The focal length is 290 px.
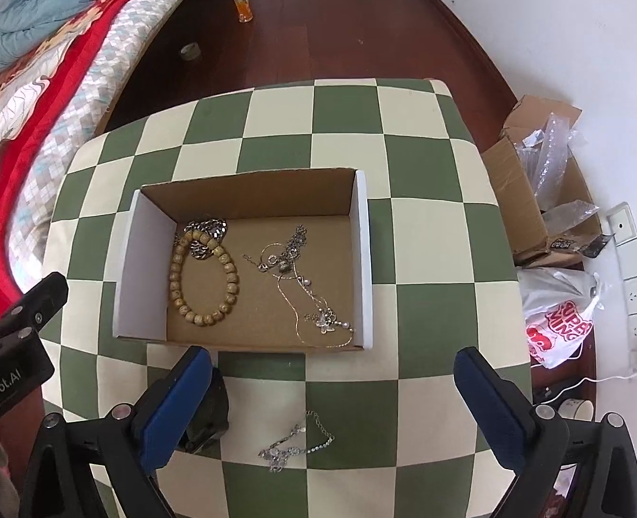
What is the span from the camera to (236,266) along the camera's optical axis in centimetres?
24.0

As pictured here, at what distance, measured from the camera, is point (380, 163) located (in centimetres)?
26.3

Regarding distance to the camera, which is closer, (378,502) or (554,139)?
(378,502)

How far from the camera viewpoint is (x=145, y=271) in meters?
0.203

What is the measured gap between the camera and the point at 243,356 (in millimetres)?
220

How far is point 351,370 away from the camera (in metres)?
0.213

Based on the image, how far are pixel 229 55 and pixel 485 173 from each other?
114.7 centimetres

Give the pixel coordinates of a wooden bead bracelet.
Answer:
(233, 282)

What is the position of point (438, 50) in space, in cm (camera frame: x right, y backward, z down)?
(48.7, -91.6, -87.7)

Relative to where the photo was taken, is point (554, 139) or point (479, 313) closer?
point (479, 313)

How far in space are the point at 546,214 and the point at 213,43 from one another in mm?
1431

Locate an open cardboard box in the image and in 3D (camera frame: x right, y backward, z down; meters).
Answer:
(363, 252), at (0.026, -0.169, -0.004)

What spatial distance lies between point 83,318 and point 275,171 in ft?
0.855

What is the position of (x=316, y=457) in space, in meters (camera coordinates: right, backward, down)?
(-0.003, -0.194, 0.158)

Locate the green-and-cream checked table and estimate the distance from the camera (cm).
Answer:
[429, 237], 24.0 cm

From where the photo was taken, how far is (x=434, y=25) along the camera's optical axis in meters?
0.987

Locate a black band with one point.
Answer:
[209, 422]

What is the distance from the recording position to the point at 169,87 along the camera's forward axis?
2.991 feet

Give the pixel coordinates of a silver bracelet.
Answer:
(294,441)

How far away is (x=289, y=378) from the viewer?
8.42 inches

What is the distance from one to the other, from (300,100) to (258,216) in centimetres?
15.1

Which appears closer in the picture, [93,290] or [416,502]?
[416,502]

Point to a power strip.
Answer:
[635,285]
